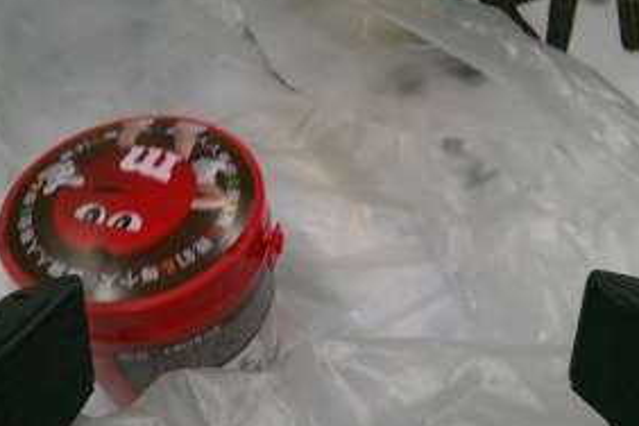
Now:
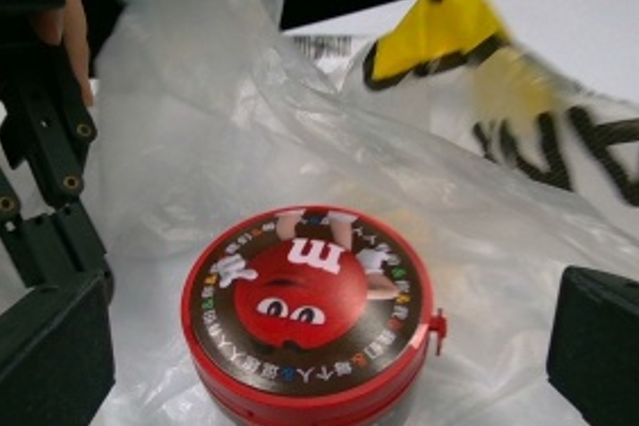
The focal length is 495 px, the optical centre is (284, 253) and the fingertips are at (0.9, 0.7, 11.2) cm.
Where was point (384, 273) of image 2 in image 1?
[216, 182]
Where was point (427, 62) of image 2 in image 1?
out of view
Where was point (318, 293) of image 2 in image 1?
[141, 200]
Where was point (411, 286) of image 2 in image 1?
[242, 195]
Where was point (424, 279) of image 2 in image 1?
[259, 189]
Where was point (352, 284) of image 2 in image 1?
[179, 192]
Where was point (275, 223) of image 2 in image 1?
[118, 131]
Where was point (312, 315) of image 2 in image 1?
[129, 222]
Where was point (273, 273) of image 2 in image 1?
[100, 180]
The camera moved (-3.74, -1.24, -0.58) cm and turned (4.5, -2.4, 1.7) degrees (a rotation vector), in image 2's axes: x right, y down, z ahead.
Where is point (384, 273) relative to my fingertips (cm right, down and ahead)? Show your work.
In image 1: (216, 182)
Lens distortion: small
Without the rotation = (216, 182) rotated by (-4.5, 2.4, -1.7) degrees = (236, 223)
Disparity in x = 236 − 384 = -148 px
Pixels from centre = 236 − 284 = -48 px
Depth = (focal length × move right − pixels from centre × move ahead) ÷ disparity = (495 × (-3.74) − (-48) × (-0.58)) ÷ (-148) = (-1851.3 − 27.84) ÷ (-148) = -1879.14 ÷ (-148) = 12.7 cm
Right of the camera = (x − centre x) × depth ÷ focal length = (384 − 284) × 12.7 ÷ 495 = 2.6 cm
Down from the camera = (y − centre y) × depth ÷ focal length = (273 − 253) × 12.7 ÷ 495 = 0.5 cm
From the fingertips = (right, down, depth) − fingertips = (2.6, 0.5, 12.7) − (0.9, 0.7, 11.2) = (1.7, -0.2, 1.5) cm
Between the fingers? maybe
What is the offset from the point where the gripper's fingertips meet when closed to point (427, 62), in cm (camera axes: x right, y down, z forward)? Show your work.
In image 1: out of view, so can't triangulate
Estimated depth ≈ 16.6 cm
Right of the camera = (x − centre x) × depth ÷ focal length = (427 − 284) × 16.6 ÷ 495 = 4.8 cm
Down from the camera = (y − centre y) × depth ÷ focal length = (62 − 253) × 16.6 ÷ 495 = -6.4 cm
From the fingertips = (right, down, depth) − fingertips = (4.8, -6.4, 16.6) − (0.9, 0.7, 11.2) = (3.9, -7.1, 5.4) cm
Between the fingers? no
